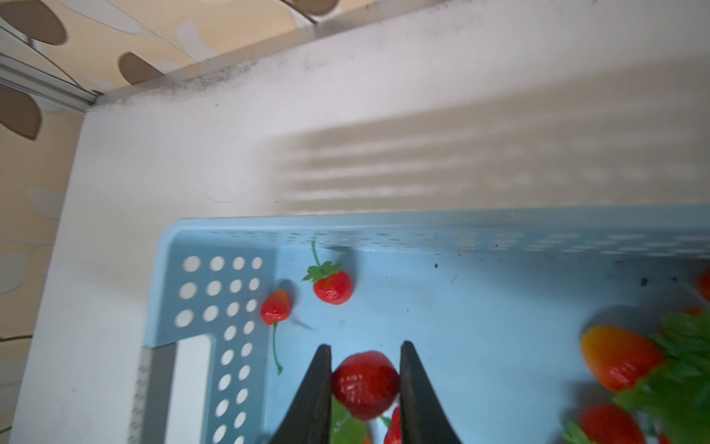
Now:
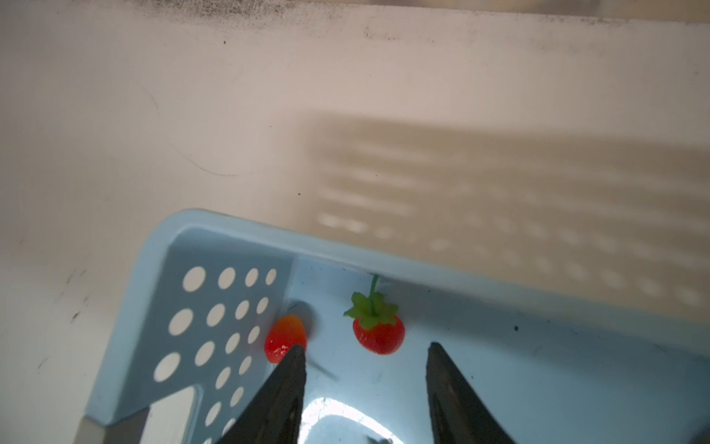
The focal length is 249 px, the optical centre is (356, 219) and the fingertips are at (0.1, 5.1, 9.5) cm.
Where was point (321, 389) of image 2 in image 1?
[306, 339]
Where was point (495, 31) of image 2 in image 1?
[397, 31]
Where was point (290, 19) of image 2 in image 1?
[255, 73]
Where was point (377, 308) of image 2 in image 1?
[325, 270]
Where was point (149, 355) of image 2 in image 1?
[170, 310]
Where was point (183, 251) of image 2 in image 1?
[180, 246]
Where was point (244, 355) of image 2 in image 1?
[246, 319]
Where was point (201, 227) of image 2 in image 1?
[189, 228]
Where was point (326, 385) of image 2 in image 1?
[309, 336]
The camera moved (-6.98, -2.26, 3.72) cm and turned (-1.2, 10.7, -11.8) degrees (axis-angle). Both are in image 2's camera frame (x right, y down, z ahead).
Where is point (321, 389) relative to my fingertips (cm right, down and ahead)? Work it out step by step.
Same point in image 1: (306, 339)
Lens distortion: small
With the camera's turn undone = (306, 339) rotated by (1.2, -10.7, 11.8) degrees = (231, 322)
Shift in x = 231 − 321 = -90 px
Pixels from centre = 231 − 356 = -125 px
Depth = (focal length × move right − pixels from centre × move ahead) / shift = (249 × (-6.98) − (-125) × 3.72) / (-90) = (-1738.02 − (-465)) / (-90) = -1273.02 / (-90) = 14.1 cm
Right of the camera ≈ -2.0 cm
Down from the camera ≈ 9.0 cm
Offset = (right, down, depth) − fingertips = (-2.0, 9.0, 14.1) − (0.1, 5.1, 9.5) = (-2.1, 3.9, 4.6) cm
Is that point where the fingertips would close? no
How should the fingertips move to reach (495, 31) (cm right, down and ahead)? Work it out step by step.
Same point in image 1: (397, 31)
Lens distortion: small
With the camera's turn undone = (397, 31) rotated by (1.2, -10.7, 11.8) degrees = (388, 36)
Shift in x = 388 − 495 = -107 px
Pixels from centre = 388 − 356 = 32 px
Depth = (focal length × move right − pixels from centre × move ahead) / shift = (249 × (-6.98) − 32 × 3.72) / (-107) = (-1738.02 − 119.04) / (-107) = -1857.06 / (-107) = 17.4 cm
Right of the camera ≈ 9.7 cm
Down from the camera ≈ -12.3 cm
Offset = (right, down, depth) − fingertips = (9.7, -12.3, 17.4) − (0.1, 5.1, 9.5) = (9.6, -17.4, 7.9) cm
Is that point where the fingertips would close? no
